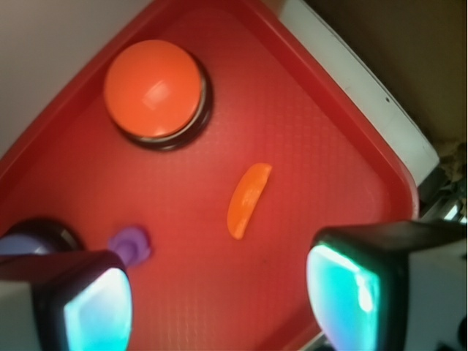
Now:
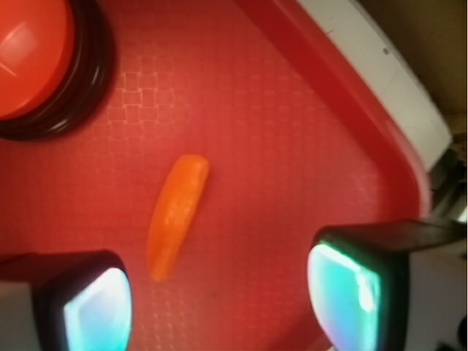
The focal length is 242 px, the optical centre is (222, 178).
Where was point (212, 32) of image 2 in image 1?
[272, 89]
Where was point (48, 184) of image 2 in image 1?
[165, 179]
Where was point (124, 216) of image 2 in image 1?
[211, 202]
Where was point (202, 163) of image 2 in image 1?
[269, 168]
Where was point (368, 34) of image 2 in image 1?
[374, 88]
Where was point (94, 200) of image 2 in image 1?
[193, 191]
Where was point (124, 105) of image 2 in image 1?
[217, 132]
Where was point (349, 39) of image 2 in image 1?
[361, 92]
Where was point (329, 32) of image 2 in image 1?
[346, 89]
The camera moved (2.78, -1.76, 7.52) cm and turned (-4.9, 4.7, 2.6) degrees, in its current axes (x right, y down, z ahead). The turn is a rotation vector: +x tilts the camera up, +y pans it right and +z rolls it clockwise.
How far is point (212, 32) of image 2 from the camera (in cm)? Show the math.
In image 1: (272, 89)
Lens distortion: too large to triangulate
Depth ≈ 12.4 cm
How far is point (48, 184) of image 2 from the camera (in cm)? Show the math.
In image 1: (165, 179)
Lens distortion: too large to triangulate
Depth ≈ 12.4 cm
